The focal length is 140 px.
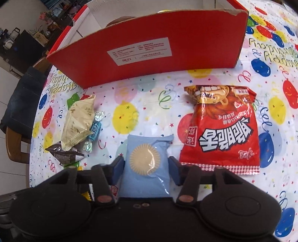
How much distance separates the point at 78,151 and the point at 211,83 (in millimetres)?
228

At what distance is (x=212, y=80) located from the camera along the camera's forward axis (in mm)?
179

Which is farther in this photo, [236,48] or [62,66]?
[62,66]

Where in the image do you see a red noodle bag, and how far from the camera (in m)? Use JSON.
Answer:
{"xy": [221, 133], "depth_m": 0.133}

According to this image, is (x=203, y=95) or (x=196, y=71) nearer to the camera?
(x=203, y=95)

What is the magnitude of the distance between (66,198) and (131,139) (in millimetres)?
110

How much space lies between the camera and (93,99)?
0.201 metres

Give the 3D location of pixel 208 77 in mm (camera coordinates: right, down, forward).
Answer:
(92, -73, 181)

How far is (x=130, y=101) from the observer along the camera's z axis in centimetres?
20.9

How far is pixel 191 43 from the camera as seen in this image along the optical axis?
14.1cm

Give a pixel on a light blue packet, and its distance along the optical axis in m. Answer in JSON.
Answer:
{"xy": [145, 160], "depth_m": 0.139}

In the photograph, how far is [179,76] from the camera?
0.642 ft

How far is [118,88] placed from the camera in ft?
0.731

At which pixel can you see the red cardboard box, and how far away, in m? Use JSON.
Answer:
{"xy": [149, 56], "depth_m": 0.168}

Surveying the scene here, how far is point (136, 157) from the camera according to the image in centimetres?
14.2

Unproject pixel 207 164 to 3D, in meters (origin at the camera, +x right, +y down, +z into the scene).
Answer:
(0.067, 0.040, 0.139)

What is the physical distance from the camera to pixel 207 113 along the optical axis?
0.455 feet

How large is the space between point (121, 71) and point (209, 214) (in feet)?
0.691

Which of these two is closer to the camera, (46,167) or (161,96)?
(161,96)

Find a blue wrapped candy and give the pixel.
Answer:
(95, 130)
